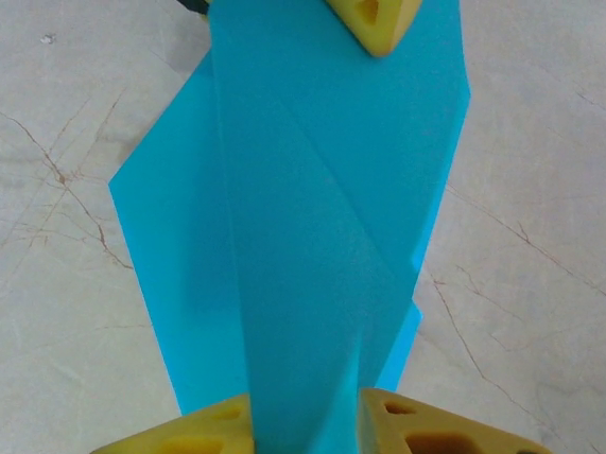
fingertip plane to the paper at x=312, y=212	0.014 metres
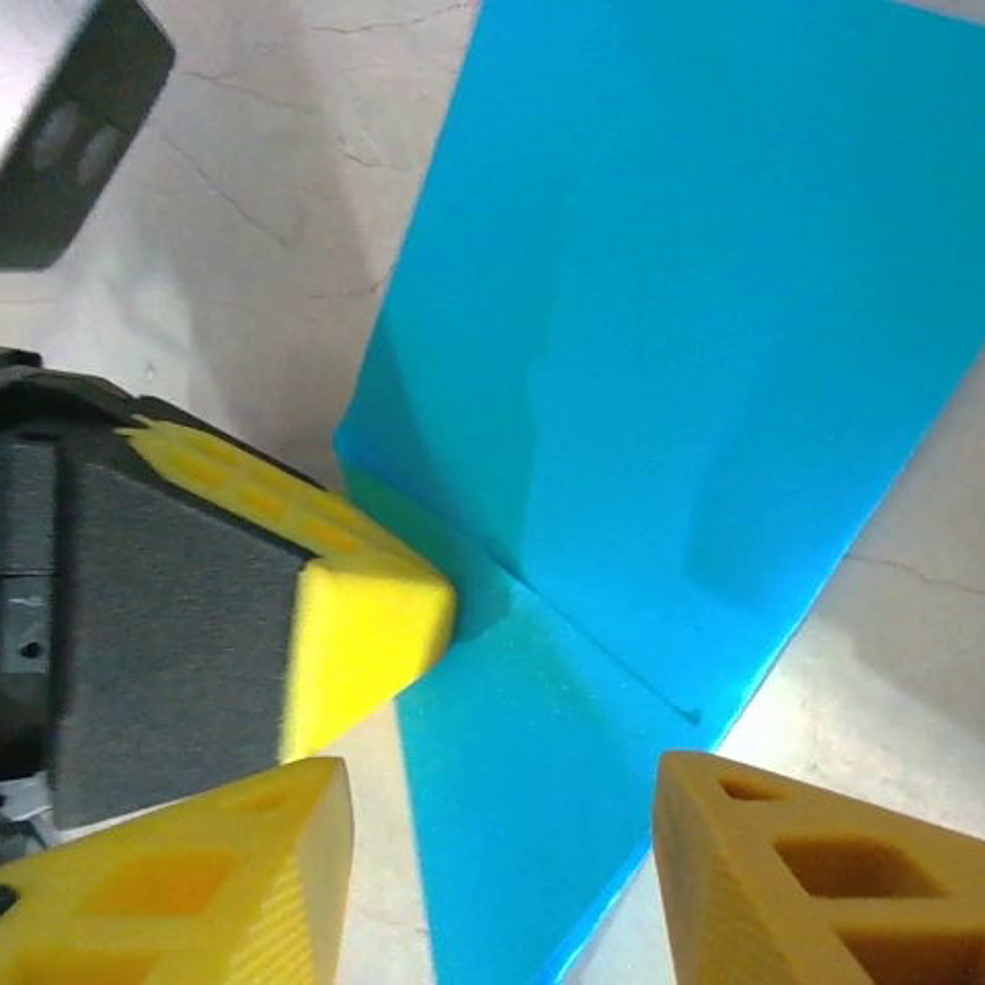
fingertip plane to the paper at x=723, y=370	0.044 metres
